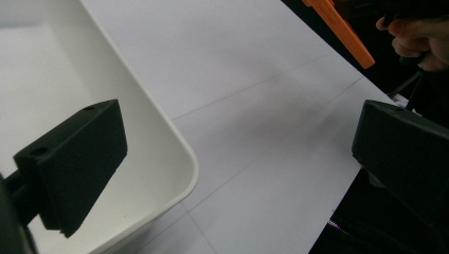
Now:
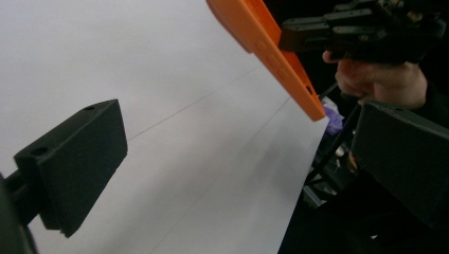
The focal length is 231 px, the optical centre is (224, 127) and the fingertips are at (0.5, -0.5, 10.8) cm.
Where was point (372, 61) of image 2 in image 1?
[421, 17]
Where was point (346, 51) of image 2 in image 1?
[396, 11]
